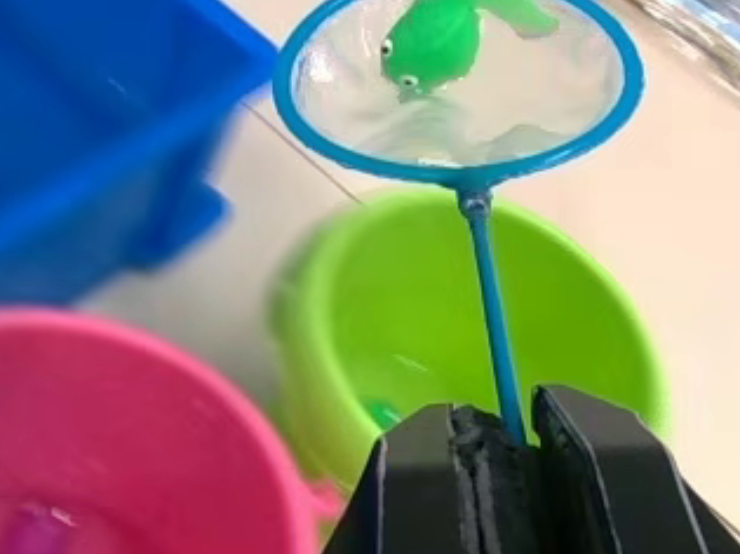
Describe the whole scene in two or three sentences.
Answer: A black gripper holds the handle of a small blue net with a green toy fish in it. Below and to the left are a bright green bucket, a pink bucket and a blue bin on a pale surface. There are small colored items at the bottom of the green and pink buckets.
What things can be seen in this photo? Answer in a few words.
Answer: Toy fish, blue net, green bucket, pink bucket, blue bin, black gripper
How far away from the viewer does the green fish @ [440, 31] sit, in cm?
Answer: 20.0 centimetres
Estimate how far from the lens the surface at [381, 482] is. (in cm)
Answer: 7.1 centimetres
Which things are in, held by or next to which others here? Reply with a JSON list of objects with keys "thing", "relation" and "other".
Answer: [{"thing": "green toy fish", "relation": "in", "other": "blue net"}, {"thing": "blue net", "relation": "held by", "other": "black gripper"}, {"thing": "pink bucket", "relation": "next to", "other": "green bucket"}]
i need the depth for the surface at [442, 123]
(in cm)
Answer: 19.4 centimetres
